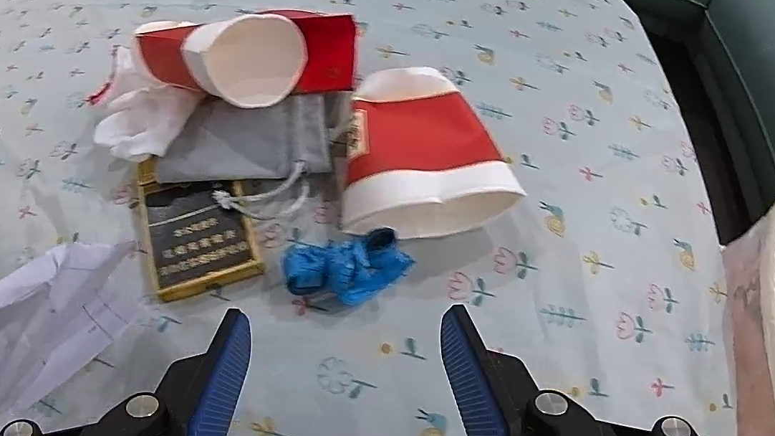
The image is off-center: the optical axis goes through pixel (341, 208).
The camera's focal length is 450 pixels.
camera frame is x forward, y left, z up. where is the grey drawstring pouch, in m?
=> 0.235, 0.048, 0.036
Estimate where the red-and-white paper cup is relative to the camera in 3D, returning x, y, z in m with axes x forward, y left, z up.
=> 0.211, -0.037, 0.025
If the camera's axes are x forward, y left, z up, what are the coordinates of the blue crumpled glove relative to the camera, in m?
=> 0.194, 0.000, -0.026
